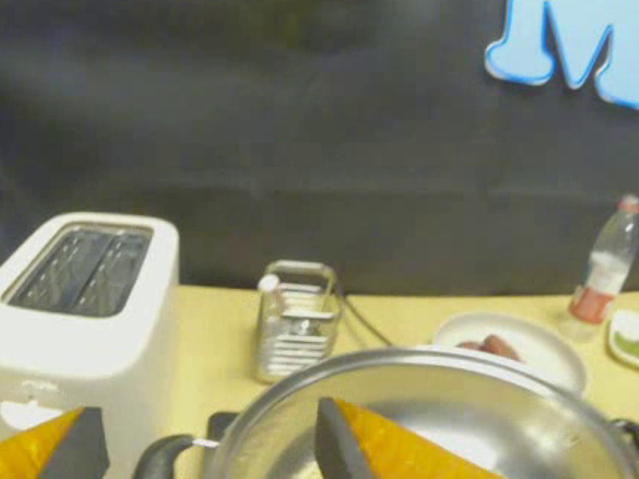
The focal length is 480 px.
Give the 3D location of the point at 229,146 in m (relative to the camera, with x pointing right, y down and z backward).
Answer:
(-0.104, -0.124, -0.537)

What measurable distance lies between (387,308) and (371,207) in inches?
6.47

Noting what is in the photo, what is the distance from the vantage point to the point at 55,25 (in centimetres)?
41.1

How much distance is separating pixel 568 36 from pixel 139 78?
0.60 metres

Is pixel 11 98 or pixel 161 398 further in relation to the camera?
pixel 11 98

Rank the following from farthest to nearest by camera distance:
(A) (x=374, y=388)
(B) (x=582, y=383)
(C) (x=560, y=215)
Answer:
(C) (x=560, y=215) > (B) (x=582, y=383) > (A) (x=374, y=388)

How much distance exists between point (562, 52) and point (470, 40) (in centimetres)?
17.2

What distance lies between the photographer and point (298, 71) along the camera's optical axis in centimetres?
51.3

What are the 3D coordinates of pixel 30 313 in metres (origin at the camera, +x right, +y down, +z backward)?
(-0.178, 0.057, -0.253)

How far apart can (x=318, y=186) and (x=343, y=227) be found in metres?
0.08

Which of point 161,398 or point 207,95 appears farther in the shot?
point 207,95

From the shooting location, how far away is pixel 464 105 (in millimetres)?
578

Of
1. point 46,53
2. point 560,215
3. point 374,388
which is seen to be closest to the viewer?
point 374,388

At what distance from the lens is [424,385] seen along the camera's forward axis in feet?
1.12

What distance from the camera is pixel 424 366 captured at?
34.0 cm

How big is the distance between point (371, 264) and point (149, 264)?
378 mm

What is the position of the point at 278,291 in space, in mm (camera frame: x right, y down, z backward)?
(-35, 51, -407)

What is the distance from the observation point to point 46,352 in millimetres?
226

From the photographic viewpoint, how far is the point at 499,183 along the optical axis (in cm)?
64.0

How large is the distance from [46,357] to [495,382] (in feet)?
1.04

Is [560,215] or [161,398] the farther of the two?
[560,215]

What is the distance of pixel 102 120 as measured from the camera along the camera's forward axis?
0.48 metres

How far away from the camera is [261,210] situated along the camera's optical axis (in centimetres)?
58.7
